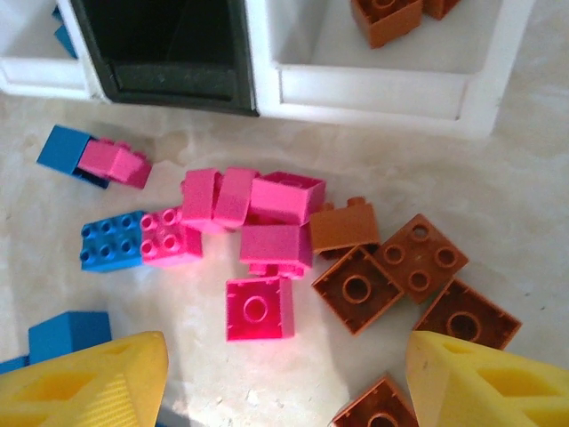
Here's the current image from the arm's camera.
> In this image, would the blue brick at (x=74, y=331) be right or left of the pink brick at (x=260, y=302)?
Left.
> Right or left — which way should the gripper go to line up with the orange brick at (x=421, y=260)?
Right.
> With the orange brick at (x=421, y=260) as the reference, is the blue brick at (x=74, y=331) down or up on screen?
Down.
